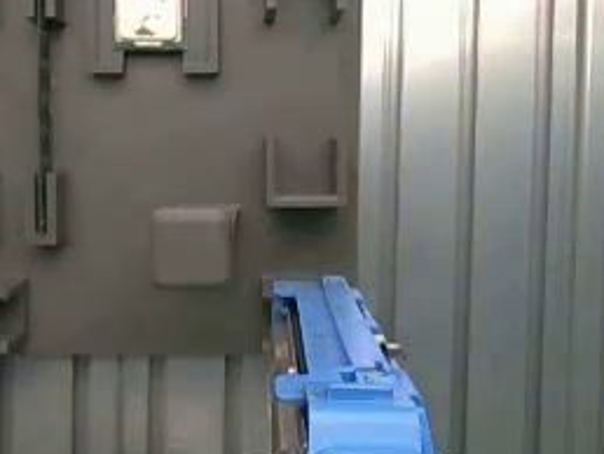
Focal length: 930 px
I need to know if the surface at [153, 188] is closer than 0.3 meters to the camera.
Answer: Nope.
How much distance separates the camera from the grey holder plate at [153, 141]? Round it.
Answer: 0.47 meters.
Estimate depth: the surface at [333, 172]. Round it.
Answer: 0.47 meters.
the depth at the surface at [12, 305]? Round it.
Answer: 0.45 meters.
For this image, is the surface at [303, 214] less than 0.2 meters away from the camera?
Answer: Nope.
